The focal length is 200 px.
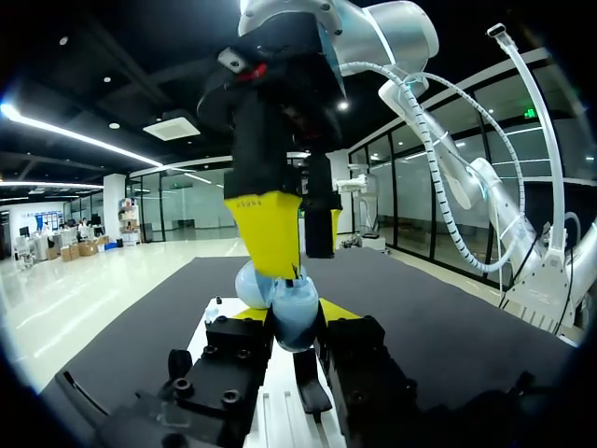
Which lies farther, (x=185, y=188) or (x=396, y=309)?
(x=185, y=188)

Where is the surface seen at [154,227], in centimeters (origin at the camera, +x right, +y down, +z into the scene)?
(-417.4, 0.0, 445.3)

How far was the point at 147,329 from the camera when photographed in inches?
8.15

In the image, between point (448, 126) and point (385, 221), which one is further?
point (385, 221)

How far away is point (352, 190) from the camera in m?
3.147

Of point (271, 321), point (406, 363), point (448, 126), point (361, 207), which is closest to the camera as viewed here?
point (271, 321)

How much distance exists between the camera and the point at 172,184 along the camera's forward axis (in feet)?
14.818

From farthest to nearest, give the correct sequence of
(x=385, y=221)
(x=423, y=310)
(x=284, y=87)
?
(x=385, y=221)
(x=423, y=310)
(x=284, y=87)

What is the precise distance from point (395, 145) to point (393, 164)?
38.5 cm

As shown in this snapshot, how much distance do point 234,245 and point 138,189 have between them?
3873mm

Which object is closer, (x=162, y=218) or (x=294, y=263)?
(x=294, y=263)

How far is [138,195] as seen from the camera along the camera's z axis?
436.6 cm

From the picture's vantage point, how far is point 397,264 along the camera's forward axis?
0.507 m

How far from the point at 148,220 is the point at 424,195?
6.563 meters

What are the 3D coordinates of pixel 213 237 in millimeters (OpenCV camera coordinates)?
(-2221, 258, 4608)

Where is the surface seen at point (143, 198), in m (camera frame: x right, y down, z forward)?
(-4.677, -0.856, 4.383)

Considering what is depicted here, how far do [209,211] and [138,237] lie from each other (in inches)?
101.22

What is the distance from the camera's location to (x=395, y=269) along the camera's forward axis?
472 mm

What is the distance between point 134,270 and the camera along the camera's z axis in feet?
7.443

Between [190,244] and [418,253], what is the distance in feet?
15.872

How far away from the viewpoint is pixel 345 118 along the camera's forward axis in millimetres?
3271

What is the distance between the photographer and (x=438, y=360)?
141 millimetres

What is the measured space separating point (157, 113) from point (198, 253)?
2.780m
